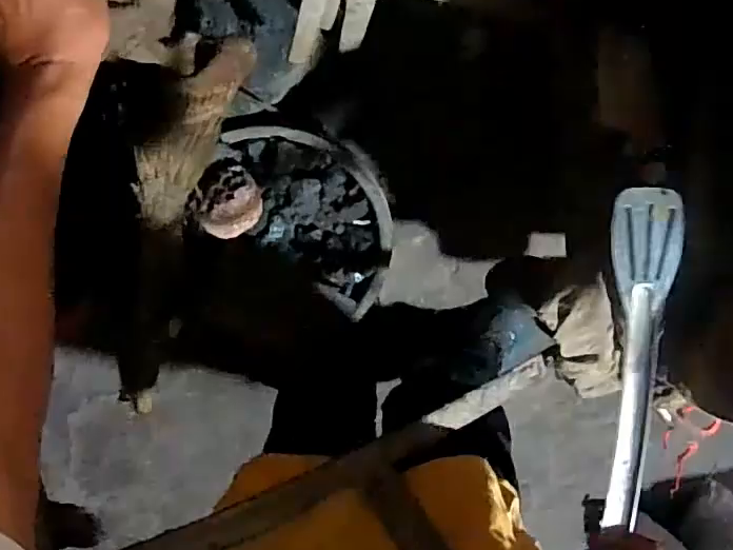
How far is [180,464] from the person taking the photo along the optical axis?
1236 millimetres

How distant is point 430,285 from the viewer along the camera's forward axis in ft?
3.839

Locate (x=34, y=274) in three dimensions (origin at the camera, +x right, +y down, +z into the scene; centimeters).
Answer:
(-17.2, 0.1, 30.5)

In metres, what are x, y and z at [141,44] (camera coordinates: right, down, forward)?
(-0.230, -0.237, 0.608)

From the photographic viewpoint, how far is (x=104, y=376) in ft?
3.886

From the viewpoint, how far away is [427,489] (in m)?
0.661

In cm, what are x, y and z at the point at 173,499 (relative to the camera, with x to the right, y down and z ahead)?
(-40.7, 48.2, 128.2)

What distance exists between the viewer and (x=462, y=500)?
0.655m

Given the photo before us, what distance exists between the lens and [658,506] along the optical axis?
128.2 centimetres

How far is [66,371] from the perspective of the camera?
1.187 meters

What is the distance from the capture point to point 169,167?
80.9 centimetres

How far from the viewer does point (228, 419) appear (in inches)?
46.28
